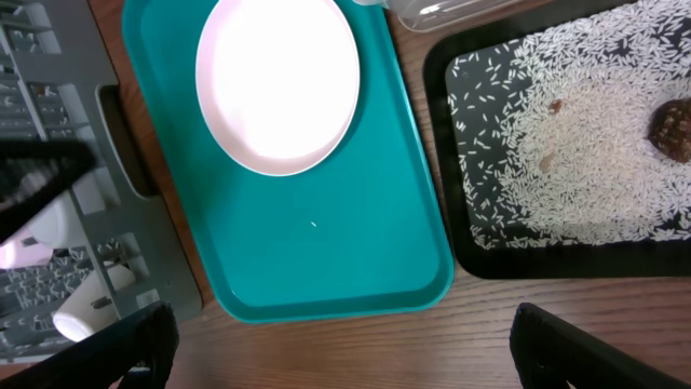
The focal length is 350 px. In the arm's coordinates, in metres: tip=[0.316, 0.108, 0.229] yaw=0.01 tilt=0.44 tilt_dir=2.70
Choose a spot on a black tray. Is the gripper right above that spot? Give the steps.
Black tray: pixel (644, 258)
Going straight down, the gripper lands at: (449, 175)
Error right in the picture: about 0.143 m
Error up in the picture: about -0.050 m
Picture right, in the arm's axes = (cos(yaw), sin(yaw)) = (cos(0.01), sin(0.01)) = (1.000, 0.010)
Picture up, in the arm's axes = (-sin(yaw), cos(yaw)) = (-0.010, 1.000)
Move = error right * picture right + error up * picture up = 0.143 * (1.000, 0.010) + (-0.050) * (-0.010, 1.000) = (0.143, -0.049) m
Goal = tip + move = (0.316, 0.108) + (0.143, -0.049) = (0.459, 0.059) m
Length of the move = sqrt(0.143^2 + (-0.049)^2) = 0.151 m
Lined up (within 0.02 m)? 0.151 >= 0.02, so no
